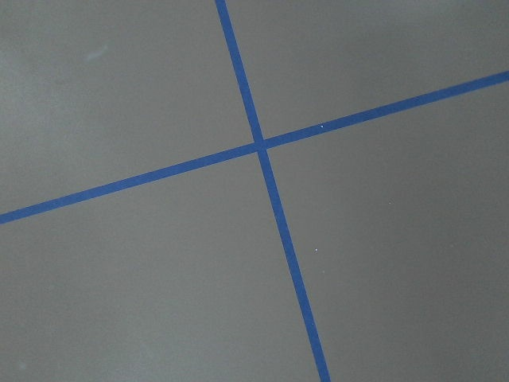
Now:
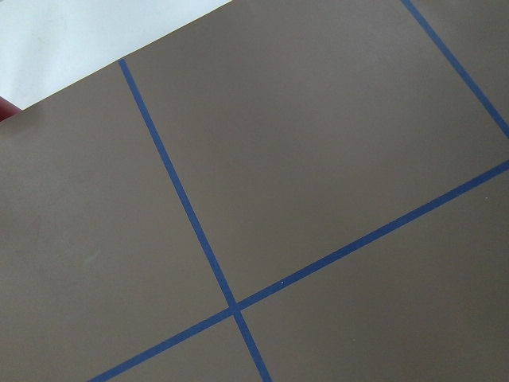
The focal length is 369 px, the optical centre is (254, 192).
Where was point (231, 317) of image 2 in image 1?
[255, 153]
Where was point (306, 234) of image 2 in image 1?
[362, 76]
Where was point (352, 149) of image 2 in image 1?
out of view
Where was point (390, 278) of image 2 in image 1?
[446, 146]
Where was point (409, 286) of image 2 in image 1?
[465, 158]
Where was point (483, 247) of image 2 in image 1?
out of view
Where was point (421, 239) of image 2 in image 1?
[495, 109]
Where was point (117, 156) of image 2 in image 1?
out of view
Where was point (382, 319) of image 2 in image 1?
[425, 188]
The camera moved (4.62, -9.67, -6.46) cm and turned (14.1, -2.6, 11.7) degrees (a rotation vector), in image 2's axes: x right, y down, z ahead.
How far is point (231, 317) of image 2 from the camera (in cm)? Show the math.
Match in image 1: (255, 153)
Lens distortion: small
Corrected for the turn = (255, 153) rotated by (-14.1, 2.6, -11.7) degrees = (273, 243)
Disparity in y = 243 - 317 = -74 px
Pixels from centre = 243 - 192 = 51 px
Depth = (focal length * move down - pixels from centre * move ahead) / disparity = (369 * (-9.67) - 51 * (-6.46)) / (-74) = (-3568.23 - (-329.46)) / (-74) = -3238.77 / (-74) = 43.8 cm
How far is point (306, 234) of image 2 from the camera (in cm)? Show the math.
Match in image 1: (362, 76)
Lens distortion: small
Corrected for the turn = (362, 76) rotated by (-14.1, 2.6, -11.7) degrees = (358, 149)
Disparity in y = 149 - 234 = -85 px
Pixels from centre = 149 - 192 = -43 px
Depth = (focal length * move down - pixels from centre * move ahead) / disparity = (369 * (-9.67) - (-43) * (-6.46)) / (-85) = (-3568.23 - 277.78) / (-85) = -3846.01 / (-85) = 45.2 cm
